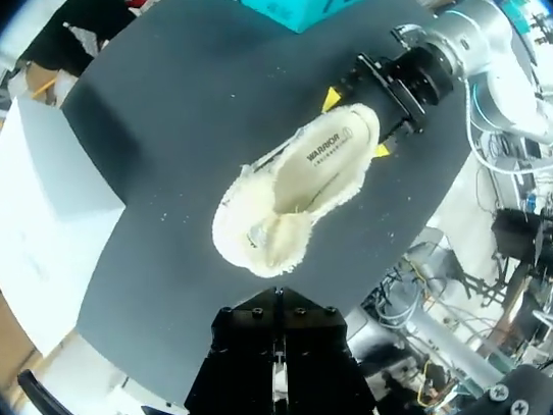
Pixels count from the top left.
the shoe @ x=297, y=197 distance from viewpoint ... 0.271 metres
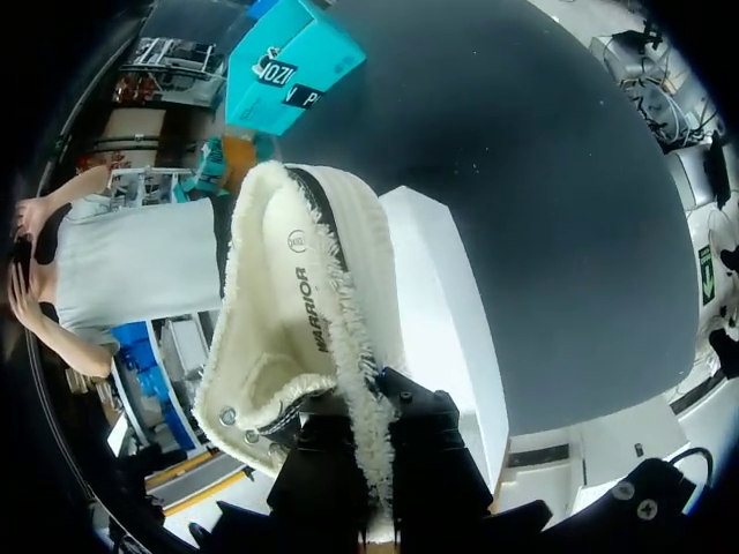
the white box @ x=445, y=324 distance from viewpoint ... 0.204 metres
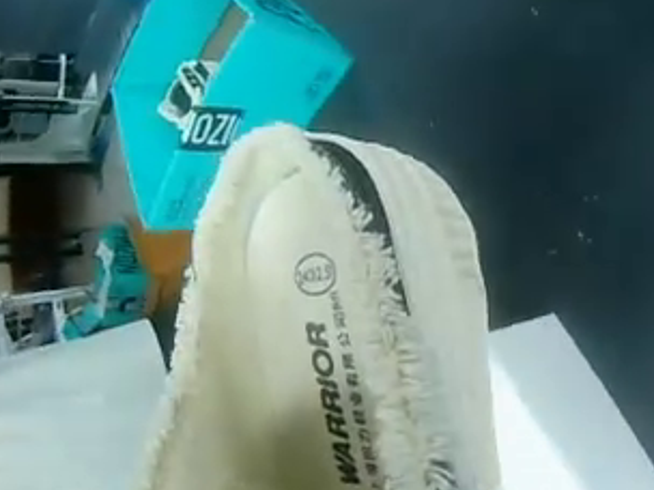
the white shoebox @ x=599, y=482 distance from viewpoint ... 0.205 metres
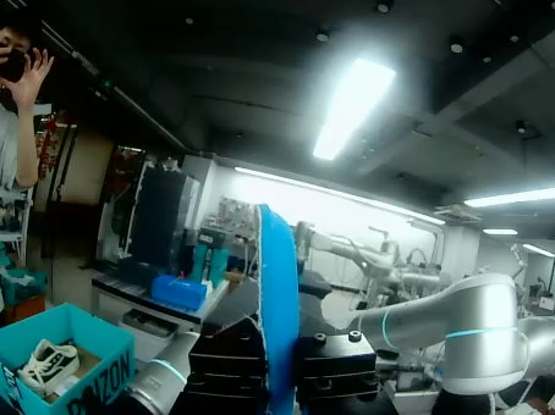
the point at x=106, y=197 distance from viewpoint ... 3.777 metres
